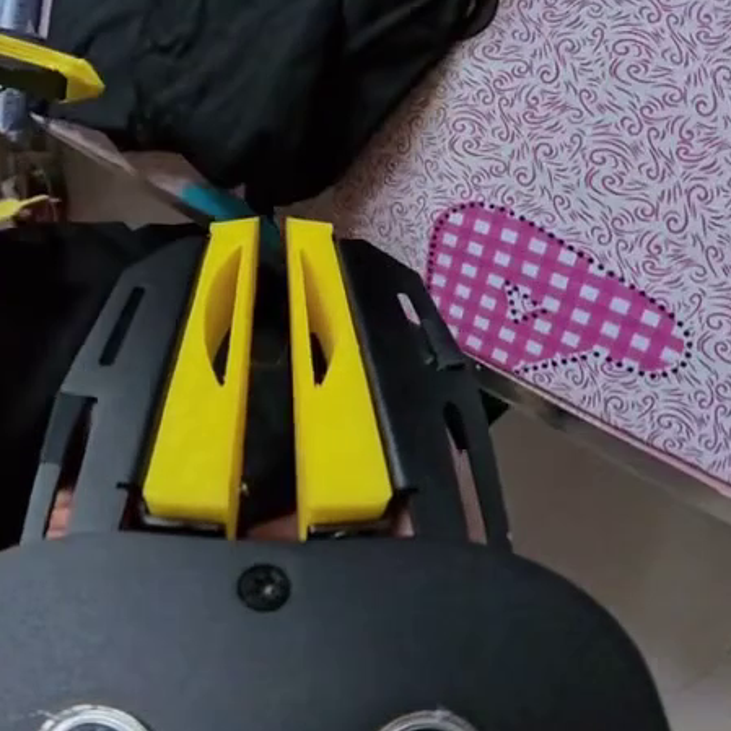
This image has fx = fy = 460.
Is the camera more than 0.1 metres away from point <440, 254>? Yes
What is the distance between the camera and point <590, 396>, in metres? 0.20 metres
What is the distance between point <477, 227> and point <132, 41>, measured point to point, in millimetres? 349 millimetres
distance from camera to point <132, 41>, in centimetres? 30 centimetres
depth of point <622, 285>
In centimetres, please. 17 centimetres
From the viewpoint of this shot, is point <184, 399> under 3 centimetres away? No
